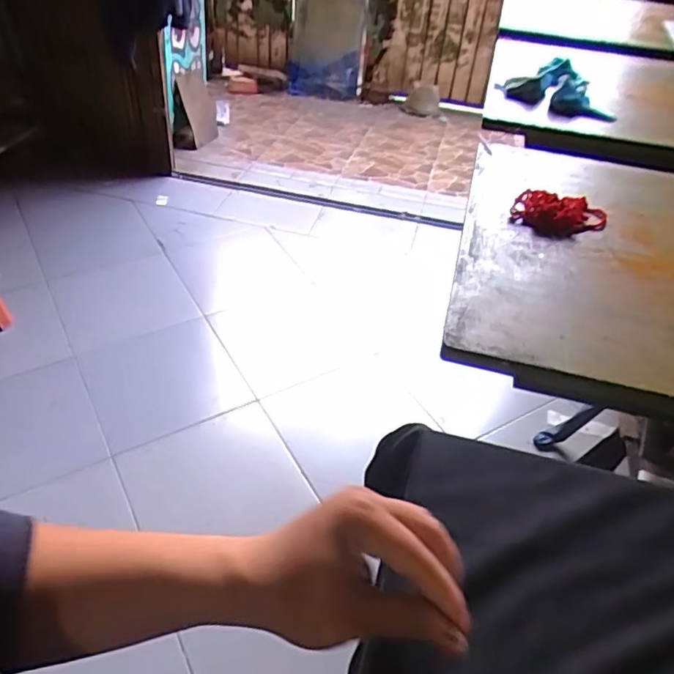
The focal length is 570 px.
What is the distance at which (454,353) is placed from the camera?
45.9cm

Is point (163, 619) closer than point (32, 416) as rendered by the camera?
Yes

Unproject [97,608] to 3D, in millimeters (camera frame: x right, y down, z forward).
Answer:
(-111, 126, 264)

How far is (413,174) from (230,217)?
0.84 meters

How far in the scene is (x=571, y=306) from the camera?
494mm

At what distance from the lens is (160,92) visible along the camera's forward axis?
2.21 meters

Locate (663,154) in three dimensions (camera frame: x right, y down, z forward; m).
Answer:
(0.426, -0.237, 0.743)

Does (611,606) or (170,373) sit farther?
(170,373)

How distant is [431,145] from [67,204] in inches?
64.56

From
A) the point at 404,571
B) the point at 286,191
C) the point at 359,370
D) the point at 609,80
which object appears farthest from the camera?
the point at 286,191

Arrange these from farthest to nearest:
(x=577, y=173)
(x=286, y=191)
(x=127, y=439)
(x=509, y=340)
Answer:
(x=286, y=191), (x=127, y=439), (x=577, y=173), (x=509, y=340)

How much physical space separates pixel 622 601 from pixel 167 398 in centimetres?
144.3

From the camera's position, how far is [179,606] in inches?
10.47

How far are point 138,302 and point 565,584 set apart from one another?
5.714 ft

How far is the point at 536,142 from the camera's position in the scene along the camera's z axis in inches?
30.00

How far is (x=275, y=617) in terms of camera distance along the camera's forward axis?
25.9 cm

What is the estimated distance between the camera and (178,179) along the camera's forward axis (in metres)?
2.31

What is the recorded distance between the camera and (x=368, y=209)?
226.1cm

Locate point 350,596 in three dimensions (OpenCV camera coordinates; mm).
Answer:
(6, 115, 253)

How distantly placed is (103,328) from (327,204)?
987mm

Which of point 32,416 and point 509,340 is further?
point 32,416

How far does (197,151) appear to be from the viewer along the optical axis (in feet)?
8.46

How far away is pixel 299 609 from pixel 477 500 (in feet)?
0.46
